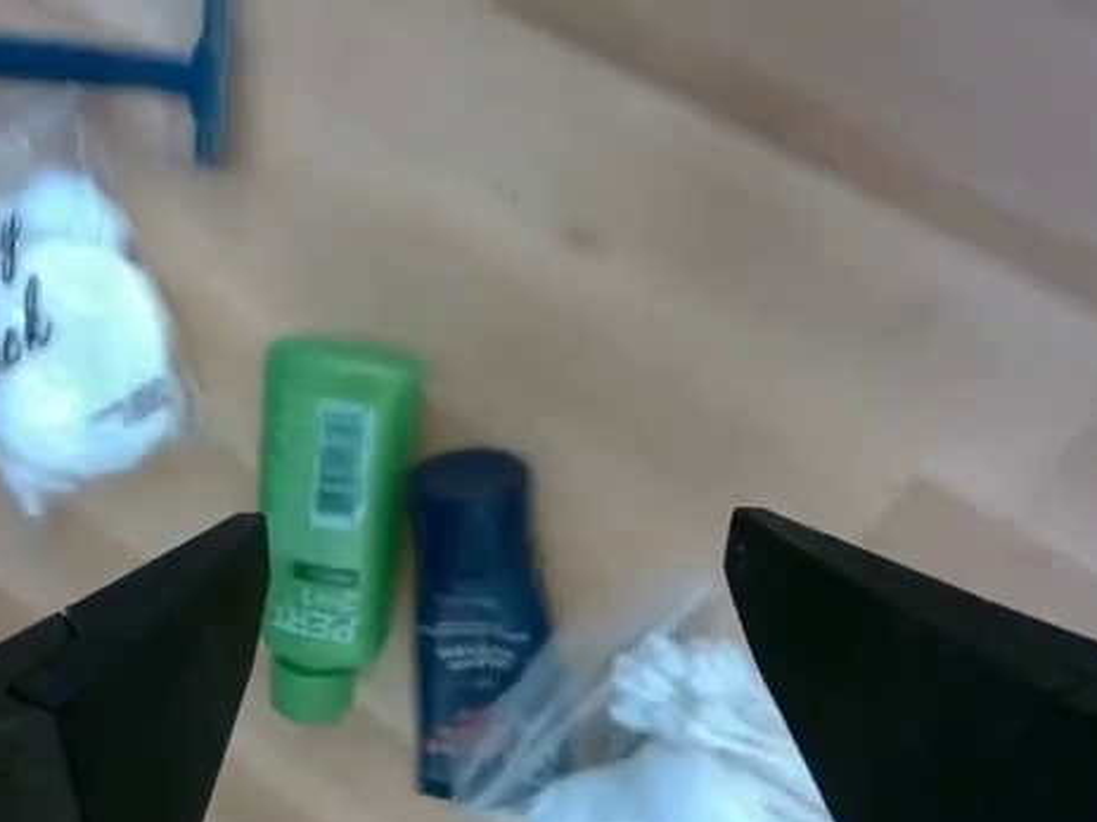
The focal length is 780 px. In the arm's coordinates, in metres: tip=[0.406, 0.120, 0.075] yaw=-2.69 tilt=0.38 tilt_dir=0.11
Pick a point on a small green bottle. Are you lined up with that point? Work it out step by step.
Small green bottle: pixel (342, 382)
Spot straight below the gripper: (607, 427)
Offset right in the picture ≈ -0.056 m
Offset up in the picture ≈ 0.011 m
Picture right, in the arm's axes = (cos(yaw), sin(yaw)) = (cos(-2.69), sin(-2.69)) = (-0.900, -0.436)
Picture up, in the arm's axes = (-sin(yaw), cos(yaw)) = (0.436, -0.900)
Move = offset right * picture right + offset up * picture up = -0.056 * (-0.900, -0.436) + 0.011 * (0.436, -0.900) = (0.055, 0.015) m
Goal = tip + move = (0.406, 0.120) + (0.055, 0.015) = (0.461, 0.135) m
Length of the move = sqrt(0.055^2 + 0.015^2) = 0.057 m
Lined up (within 0.02 m)? 0.057 >= 0.02, so no
